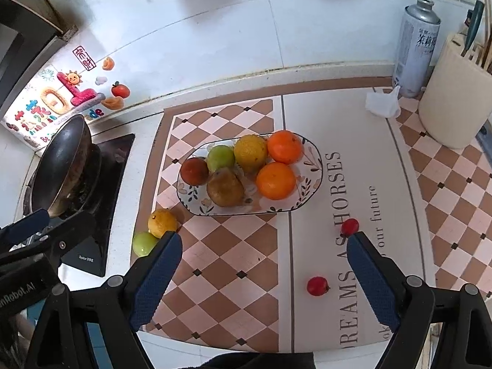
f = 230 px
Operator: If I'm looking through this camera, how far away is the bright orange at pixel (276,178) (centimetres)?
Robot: approximately 35.4 centimetres
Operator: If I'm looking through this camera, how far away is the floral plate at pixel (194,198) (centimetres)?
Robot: approximately 41.9 centimetres
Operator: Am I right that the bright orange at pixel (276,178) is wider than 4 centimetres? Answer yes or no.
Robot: yes
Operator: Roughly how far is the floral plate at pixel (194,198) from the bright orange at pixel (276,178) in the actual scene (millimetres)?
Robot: approximately 169 millimetres
